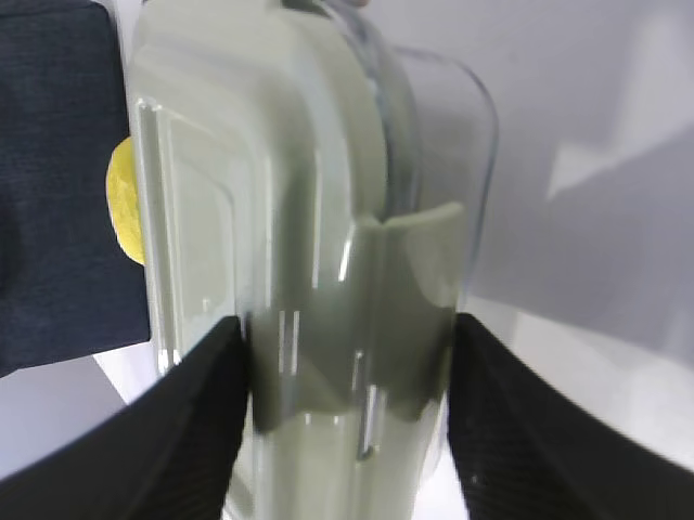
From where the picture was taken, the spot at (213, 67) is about 0.107 metres away.
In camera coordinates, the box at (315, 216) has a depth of 0.092 metres.
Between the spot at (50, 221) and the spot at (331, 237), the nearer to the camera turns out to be the spot at (331, 237).
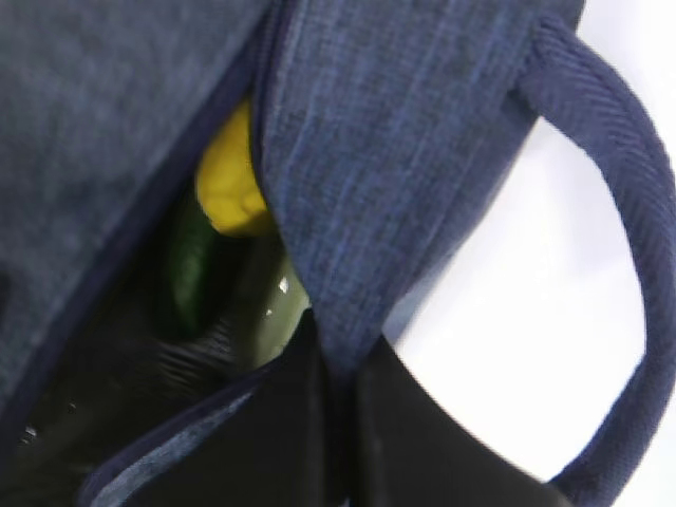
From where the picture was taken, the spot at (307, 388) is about 0.083 metres away.
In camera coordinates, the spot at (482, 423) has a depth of 0.283 metres.
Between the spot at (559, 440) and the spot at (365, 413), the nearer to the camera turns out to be the spot at (365, 413).
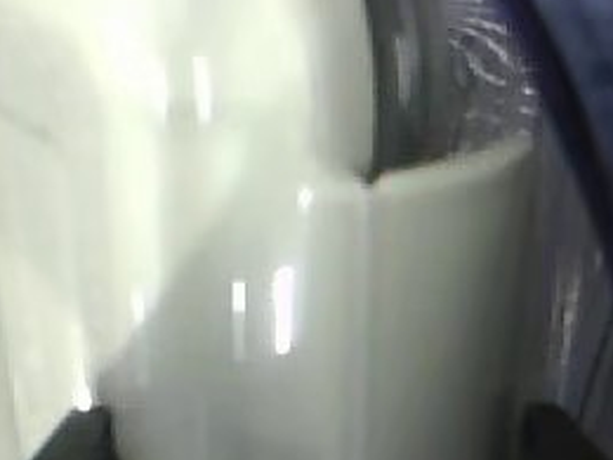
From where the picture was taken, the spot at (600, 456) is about 0.103 metres away.
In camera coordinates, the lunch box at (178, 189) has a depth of 0.095 metres.
